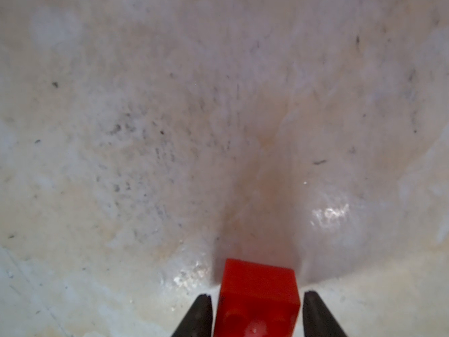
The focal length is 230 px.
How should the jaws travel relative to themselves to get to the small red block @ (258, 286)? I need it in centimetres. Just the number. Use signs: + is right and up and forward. (0.1, 1.4, 0.1)
